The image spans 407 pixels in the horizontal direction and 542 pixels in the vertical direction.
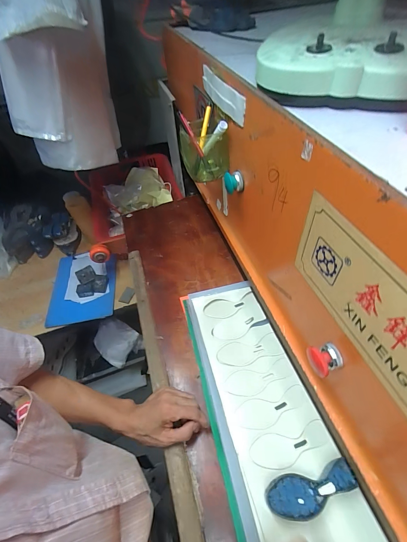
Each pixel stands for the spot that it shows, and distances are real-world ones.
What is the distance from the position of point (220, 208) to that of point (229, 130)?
217mm

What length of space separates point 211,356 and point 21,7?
0.64m

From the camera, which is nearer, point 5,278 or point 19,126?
point 19,126

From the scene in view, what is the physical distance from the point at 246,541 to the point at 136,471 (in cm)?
18.1

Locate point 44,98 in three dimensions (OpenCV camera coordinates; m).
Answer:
(-0.332, -0.359, 0.565)

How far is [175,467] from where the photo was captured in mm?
438

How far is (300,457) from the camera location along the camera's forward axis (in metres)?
0.42

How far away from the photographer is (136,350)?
1.29 metres

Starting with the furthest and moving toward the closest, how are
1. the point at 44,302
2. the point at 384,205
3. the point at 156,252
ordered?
the point at 44,302
the point at 156,252
the point at 384,205

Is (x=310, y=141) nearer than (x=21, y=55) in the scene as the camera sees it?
Yes

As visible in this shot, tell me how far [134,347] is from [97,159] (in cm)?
86.4

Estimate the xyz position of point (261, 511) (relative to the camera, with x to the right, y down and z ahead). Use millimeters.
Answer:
(80, 335, 377)

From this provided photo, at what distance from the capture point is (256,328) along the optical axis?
56.4 centimetres

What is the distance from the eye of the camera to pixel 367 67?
28.2cm

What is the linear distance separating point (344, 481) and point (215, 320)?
0.33 m

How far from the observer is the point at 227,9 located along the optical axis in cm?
61.3

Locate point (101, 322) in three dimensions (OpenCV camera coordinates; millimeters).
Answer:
(-503, 254, 1331)

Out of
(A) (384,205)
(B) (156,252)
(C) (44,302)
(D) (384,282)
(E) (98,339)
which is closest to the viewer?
(A) (384,205)

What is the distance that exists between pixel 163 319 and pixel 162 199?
2.059 feet

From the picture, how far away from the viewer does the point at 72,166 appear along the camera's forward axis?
67.5 centimetres

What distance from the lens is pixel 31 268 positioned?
3.520ft

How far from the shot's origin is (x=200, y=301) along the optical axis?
0.61 metres
